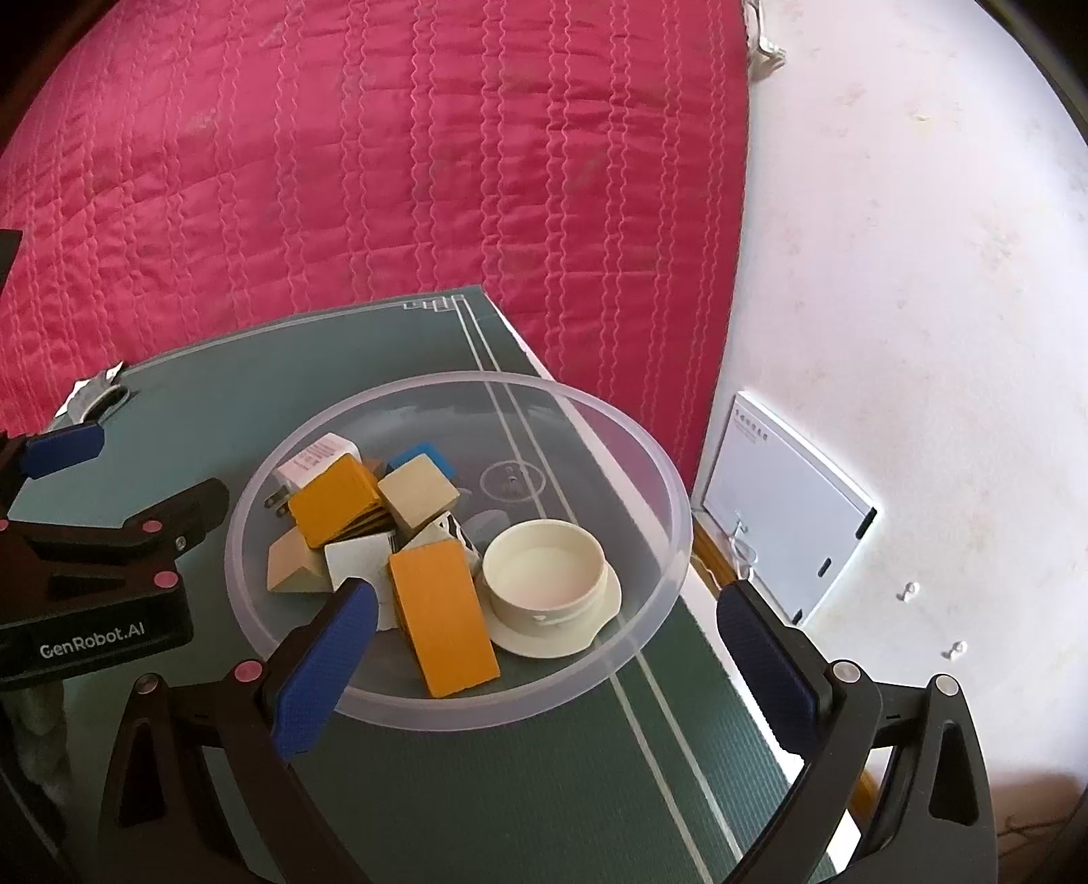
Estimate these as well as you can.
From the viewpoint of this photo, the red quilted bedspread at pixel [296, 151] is 38 centimetres away.
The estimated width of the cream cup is 5 centimetres.
